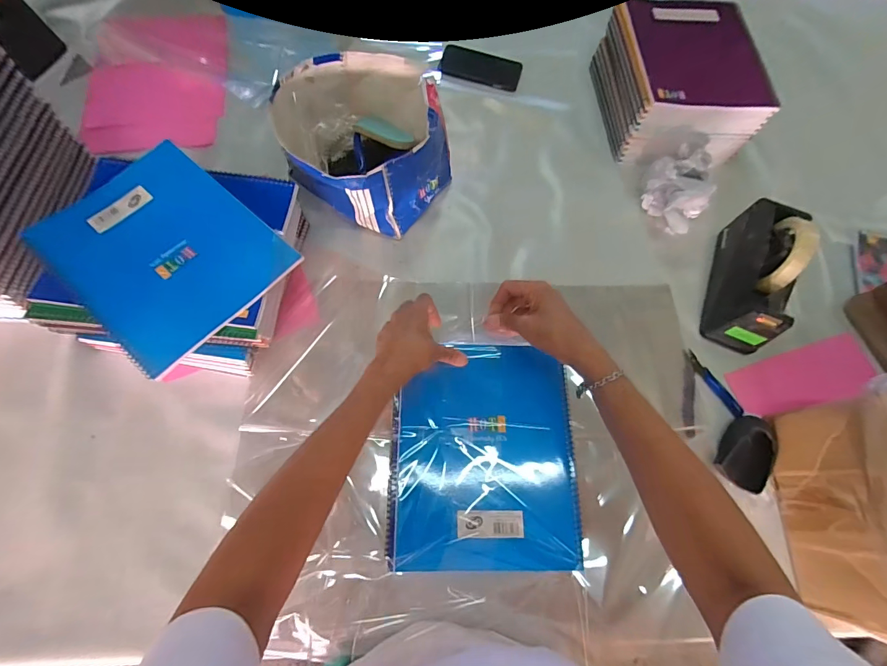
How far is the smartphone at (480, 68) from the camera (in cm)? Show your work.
Edges: (441, 58), (520, 78)
Physical size across the view ≈ 15.2 cm
Apparent size = √((520 − 441)² + (78 − 58)²) = 81 px
Focal length ≈ 410 px
Depth = focal length × physical size ÷ apparent size = 410 × 15.2 ÷ 81 = 76.9 cm
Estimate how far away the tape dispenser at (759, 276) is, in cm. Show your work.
Edges: (779, 202), (731, 350)
Physical size across the view ≈ 22.1 cm
Apparent size = √((779 − 731)² + (350 − 202)²) = 156 px
Depth = focal length × physical size ÷ apparent size = 410 × 22.1 ÷ 156 = 58.1 cm
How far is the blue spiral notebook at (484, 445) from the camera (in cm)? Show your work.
Edges: (488, 345), (486, 571)
Physical size across the view ≈ 25.7 cm
Apparent size = √((488 − 486)² + (571 − 345)²) = 226 px
Depth = focal length × physical size ÷ apparent size = 410 × 25.7 ÷ 226 = 46.6 cm
